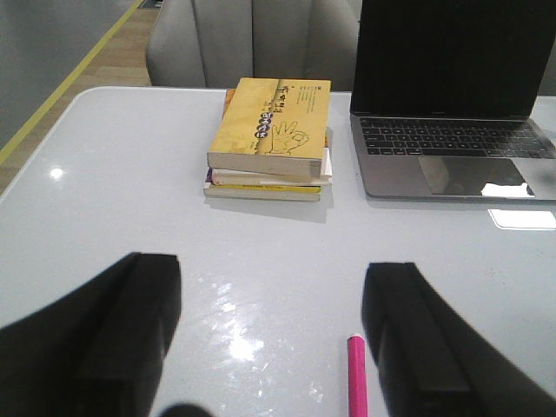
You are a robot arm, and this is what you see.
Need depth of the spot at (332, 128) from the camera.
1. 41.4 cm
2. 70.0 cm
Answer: 2.
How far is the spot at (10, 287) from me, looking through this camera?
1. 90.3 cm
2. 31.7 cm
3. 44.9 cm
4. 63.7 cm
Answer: 3.
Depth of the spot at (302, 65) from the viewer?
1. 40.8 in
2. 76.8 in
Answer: 1.
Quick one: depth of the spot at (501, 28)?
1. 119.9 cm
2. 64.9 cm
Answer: 2.
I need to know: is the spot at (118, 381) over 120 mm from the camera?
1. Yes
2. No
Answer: 2.
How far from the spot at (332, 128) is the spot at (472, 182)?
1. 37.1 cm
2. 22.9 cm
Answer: 2.
